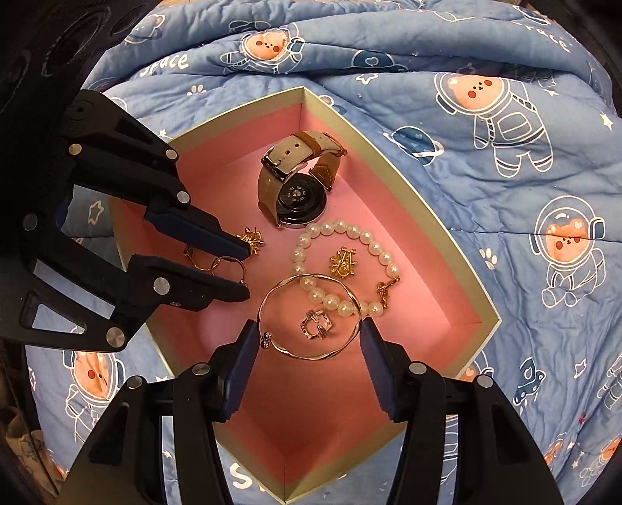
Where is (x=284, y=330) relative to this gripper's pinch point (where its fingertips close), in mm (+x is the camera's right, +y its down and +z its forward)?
(-17, 4, 7)

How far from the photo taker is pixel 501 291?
0.509 ft

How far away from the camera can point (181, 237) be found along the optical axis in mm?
108

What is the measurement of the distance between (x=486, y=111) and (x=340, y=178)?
0.433 ft

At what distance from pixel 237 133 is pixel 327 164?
67 mm

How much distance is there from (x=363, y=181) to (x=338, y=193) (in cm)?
2.1

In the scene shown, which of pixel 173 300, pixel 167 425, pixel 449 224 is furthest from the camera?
pixel 449 224

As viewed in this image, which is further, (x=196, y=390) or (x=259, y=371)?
(x=259, y=371)

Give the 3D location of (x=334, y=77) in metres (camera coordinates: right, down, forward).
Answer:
(0.024, -0.185, 0.186)

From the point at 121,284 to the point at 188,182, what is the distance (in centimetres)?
11.1

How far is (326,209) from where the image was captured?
6.24 inches

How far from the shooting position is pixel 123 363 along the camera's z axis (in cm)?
11.4

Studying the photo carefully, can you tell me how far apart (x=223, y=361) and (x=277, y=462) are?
7.8 cm

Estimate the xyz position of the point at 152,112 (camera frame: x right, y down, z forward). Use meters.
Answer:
(-0.157, -0.149, 0.162)

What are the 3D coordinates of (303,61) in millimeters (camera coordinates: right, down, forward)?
(-7, -191, 169)

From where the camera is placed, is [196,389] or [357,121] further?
[357,121]

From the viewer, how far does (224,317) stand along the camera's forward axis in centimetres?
13.4

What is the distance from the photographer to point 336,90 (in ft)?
0.63

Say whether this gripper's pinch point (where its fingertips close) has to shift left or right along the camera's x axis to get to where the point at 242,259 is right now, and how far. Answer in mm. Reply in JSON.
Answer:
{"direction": "left", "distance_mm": 40}

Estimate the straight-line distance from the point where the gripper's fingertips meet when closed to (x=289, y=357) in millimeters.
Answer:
24

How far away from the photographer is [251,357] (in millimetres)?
96

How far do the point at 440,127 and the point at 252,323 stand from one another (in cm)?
20.1

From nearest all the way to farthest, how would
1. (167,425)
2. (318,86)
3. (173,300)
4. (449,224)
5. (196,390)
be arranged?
(196,390) → (173,300) → (167,425) → (449,224) → (318,86)

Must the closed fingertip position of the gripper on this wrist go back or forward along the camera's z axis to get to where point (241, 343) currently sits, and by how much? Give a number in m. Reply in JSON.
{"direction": "back", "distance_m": 0.036}

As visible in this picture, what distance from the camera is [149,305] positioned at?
0.237 ft

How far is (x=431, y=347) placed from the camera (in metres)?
0.14

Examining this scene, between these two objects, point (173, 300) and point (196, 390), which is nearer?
point (196, 390)
